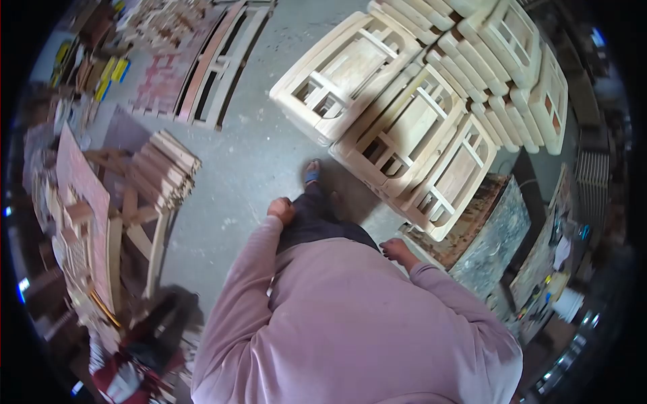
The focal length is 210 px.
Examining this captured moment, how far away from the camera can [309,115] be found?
58.6cm

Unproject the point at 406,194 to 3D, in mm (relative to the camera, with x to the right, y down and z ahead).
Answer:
(331, -11, 779)

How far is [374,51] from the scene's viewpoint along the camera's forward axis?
1.877 feet

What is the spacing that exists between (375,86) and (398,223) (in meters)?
1.002

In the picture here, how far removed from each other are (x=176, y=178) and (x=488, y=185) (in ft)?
5.878

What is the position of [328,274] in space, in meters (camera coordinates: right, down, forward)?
(0.007, 0.120, 0.306)

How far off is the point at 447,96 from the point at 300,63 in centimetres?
60.4

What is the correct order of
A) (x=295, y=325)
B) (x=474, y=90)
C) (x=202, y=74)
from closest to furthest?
(x=295, y=325) < (x=474, y=90) < (x=202, y=74)

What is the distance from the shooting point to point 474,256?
725mm

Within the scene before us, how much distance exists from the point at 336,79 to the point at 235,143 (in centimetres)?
84.9

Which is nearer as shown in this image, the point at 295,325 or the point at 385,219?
the point at 295,325

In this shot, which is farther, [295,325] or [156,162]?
[156,162]

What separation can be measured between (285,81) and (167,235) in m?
1.452

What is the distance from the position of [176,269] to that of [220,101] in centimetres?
126.0

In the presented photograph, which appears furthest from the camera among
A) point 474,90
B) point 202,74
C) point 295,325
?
point 202,74

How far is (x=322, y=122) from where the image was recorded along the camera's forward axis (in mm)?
596

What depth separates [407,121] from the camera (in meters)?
0.674

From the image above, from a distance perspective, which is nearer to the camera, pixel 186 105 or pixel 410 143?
pixel 410 143

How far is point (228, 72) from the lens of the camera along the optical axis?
100.3 centimetres

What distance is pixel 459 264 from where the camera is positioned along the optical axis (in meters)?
0.734

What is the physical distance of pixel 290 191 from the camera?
49.17 inches

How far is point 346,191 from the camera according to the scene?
122.0 centimetres

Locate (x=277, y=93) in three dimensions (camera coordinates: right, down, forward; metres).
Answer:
(-0.145, -0.330, 0.587)
